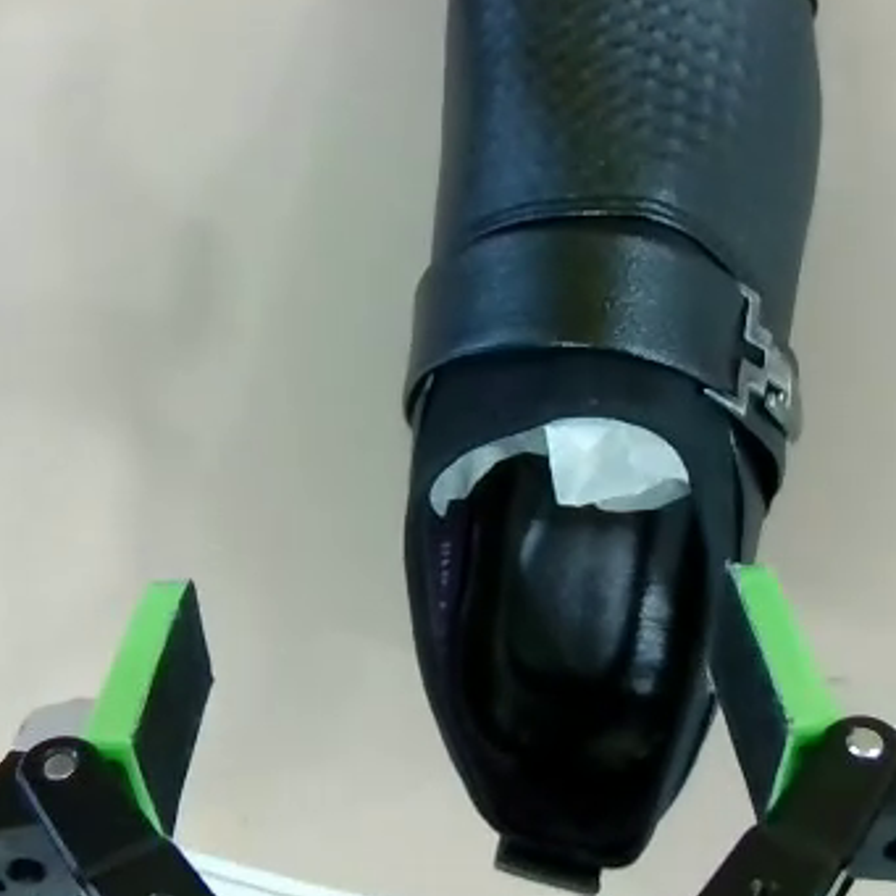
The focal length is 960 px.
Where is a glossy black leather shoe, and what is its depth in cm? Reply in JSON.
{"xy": [631, 145], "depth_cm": 16.8}
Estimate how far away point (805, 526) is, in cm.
24.8
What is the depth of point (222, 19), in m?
0.253
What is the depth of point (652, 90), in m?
0.170
